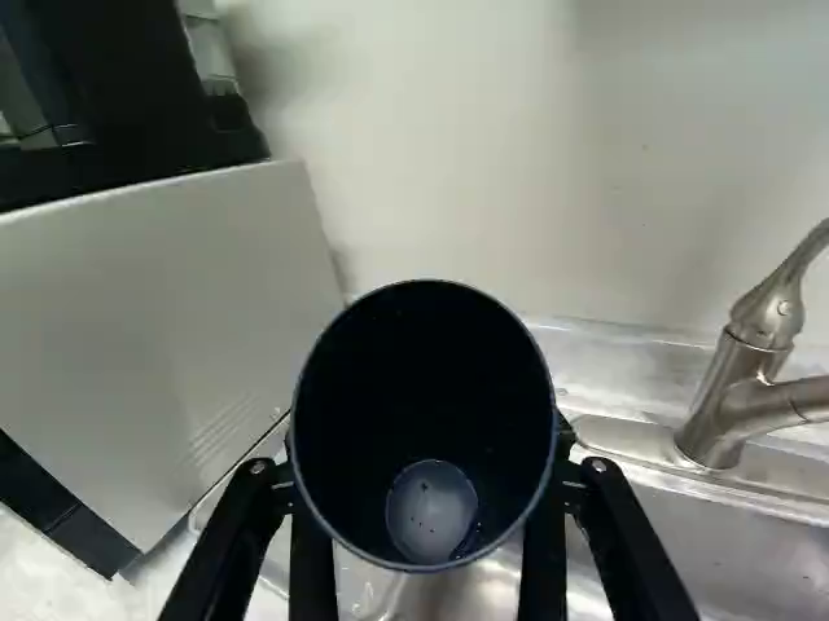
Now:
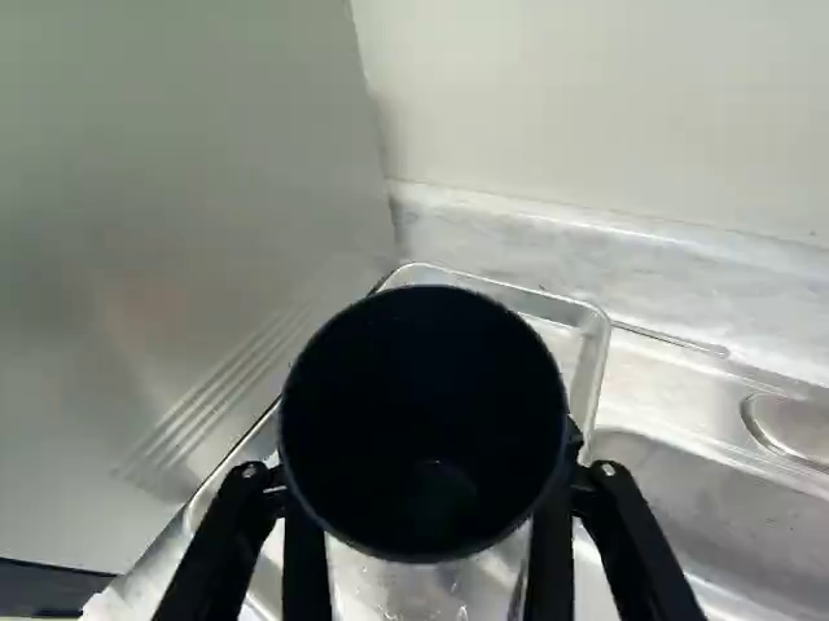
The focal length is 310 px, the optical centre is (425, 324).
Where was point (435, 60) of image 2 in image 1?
[369, 232]
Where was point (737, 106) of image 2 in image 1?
[521, 253]
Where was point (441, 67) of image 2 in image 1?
[373, 235]
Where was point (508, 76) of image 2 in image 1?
[408, 240]
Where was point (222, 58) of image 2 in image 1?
[252, 250]
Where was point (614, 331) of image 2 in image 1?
hidden
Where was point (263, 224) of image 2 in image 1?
[264, 324]
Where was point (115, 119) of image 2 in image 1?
[204, 280]
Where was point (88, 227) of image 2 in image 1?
[183, 327]
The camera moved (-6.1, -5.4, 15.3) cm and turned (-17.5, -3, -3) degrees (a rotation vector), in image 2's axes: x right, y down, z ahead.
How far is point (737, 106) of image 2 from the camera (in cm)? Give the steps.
Same point in image 1: (521, 253)
Lens distortion: too large to triangulate
Estimated depth ~ 20.5 cm
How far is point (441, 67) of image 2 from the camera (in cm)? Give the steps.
Same point in image 1: (373, 235)
Lens distortion: small
With the camera's turn undone = (373, 235) rotated by (17.5, 3, 3) degrees = (391, 117)
Parallax in x = 391 - 441 = -50 px
Pixels from centre = 391 - 425 = -34 px
Depth = (focal length * move right - pixels from centre * move ahead) / parallax = (310 * (-6.1) - (-34) * 15.3) / (-50) = (-1891 - (-520.2)) / (-50) = -1370.8 / (-50) = 27.4 cm
